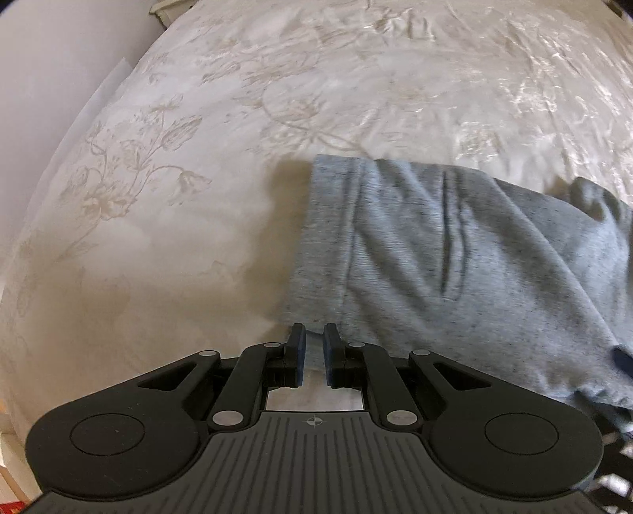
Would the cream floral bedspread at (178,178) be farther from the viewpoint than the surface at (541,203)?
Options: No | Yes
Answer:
Yes
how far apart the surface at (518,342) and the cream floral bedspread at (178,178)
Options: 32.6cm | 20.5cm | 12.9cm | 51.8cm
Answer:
32.6cm
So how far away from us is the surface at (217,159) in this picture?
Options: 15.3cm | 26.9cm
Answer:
26.9cm
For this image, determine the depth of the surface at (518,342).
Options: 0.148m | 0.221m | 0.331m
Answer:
0.148m
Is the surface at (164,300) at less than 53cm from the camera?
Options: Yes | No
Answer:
Yes
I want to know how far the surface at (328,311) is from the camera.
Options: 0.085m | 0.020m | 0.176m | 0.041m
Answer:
0.176m
